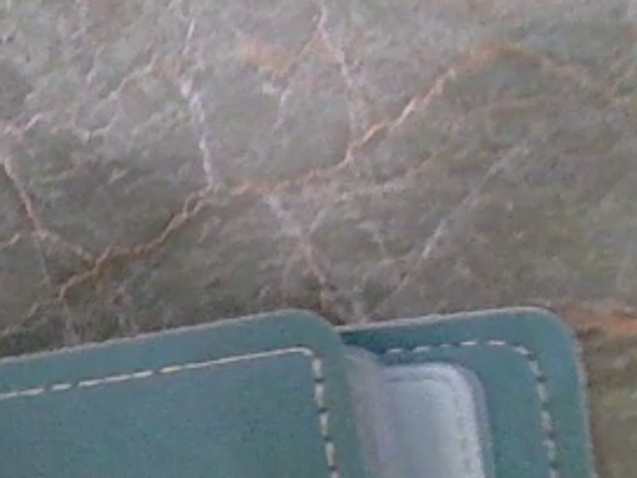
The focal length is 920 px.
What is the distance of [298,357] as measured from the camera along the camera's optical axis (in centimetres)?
8.8

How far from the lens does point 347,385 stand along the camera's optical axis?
0.288 feet

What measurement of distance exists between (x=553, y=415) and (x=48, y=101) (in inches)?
2.58

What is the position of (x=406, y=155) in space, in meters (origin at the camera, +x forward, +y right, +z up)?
(0.096, 0.009, 0.008)

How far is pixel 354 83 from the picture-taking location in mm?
96

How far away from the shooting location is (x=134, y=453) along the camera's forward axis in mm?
92

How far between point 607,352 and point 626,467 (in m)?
0.01

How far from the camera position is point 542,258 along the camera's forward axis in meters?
0.09

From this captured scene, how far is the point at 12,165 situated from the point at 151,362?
1.30 inches

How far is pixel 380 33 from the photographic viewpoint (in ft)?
0.31

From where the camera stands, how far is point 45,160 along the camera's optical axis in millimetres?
106

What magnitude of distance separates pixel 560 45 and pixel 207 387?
0.05 metres

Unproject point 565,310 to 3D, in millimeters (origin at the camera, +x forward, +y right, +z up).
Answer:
(94, 25, -7)

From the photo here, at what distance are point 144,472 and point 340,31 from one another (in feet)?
0.16

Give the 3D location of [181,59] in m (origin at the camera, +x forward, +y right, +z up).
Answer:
(0.101, -0.015, 0.020)

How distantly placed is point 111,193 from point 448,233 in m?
0.04

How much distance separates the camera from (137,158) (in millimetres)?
103

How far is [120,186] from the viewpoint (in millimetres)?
104
